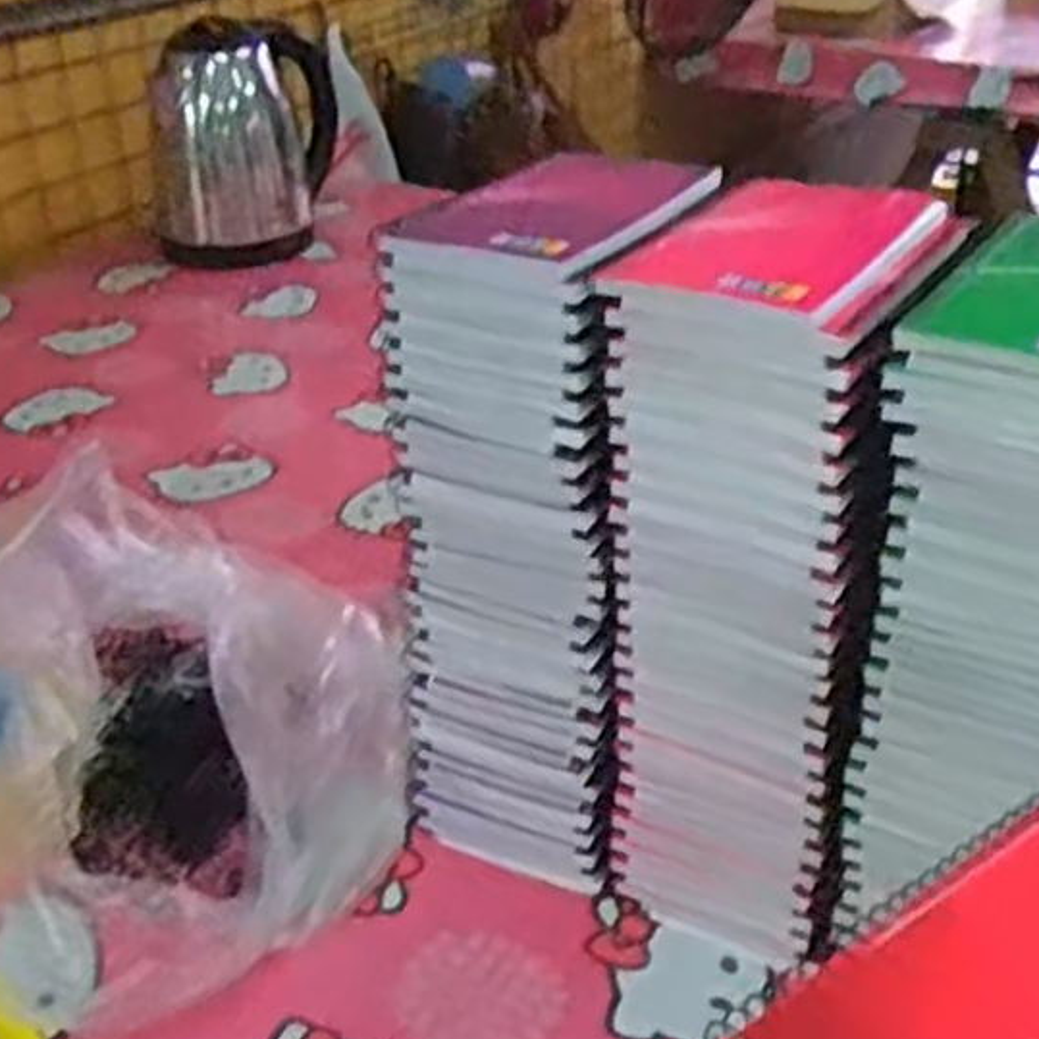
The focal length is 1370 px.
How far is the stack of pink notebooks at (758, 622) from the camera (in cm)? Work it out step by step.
Endpoints: (798, 182), (653, 918)
Actual size ≈ 30.4 cm
Size in the image = sqrt((798 - 653)^2 + (918 - 182)^2) = 750 px
Depth = focal length * actual size / size in the image = 1370 * 30.4 / 750 = 55.5 cm
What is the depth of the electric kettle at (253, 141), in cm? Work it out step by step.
Endpoints: (240, 18), (240, 267)
Actual size ≈ 24.9 cm
Size in the image = 267 - 18 = 249 px
Depth = focal length * actual size / size in the image = 1370 * 24.9 / 249 = 137.0 cm
